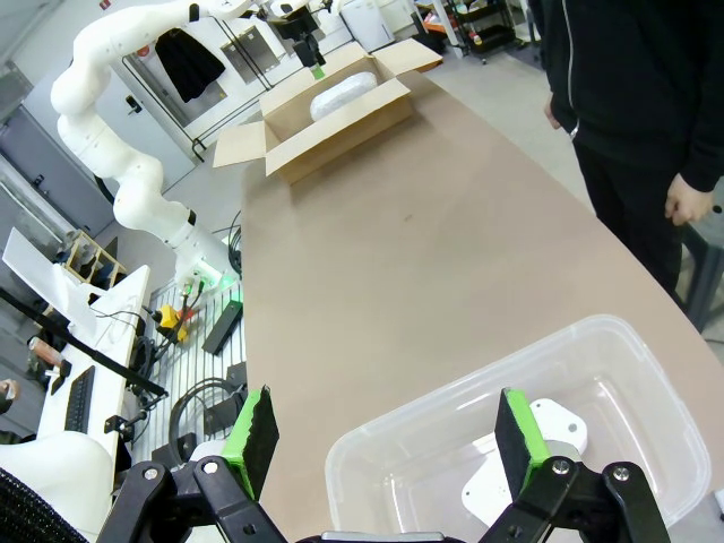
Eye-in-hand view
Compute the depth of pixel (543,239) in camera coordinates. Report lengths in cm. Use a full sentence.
Along the camera's viewing axis, pixel (543,239) is 54.4cm out.

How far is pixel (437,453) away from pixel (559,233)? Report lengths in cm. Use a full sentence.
As the crow flies, pixel (437,453) to pixel (559,233) is 34.2cm.

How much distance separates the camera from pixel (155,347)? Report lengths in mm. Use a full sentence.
In camera coordinates, pixel (155,347) has a depth of 1029mm.

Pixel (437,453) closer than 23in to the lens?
yep

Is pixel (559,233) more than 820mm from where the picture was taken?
nope

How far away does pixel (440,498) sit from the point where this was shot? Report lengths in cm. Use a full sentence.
Pixel (440,498) sits 40.7cm from the camera.

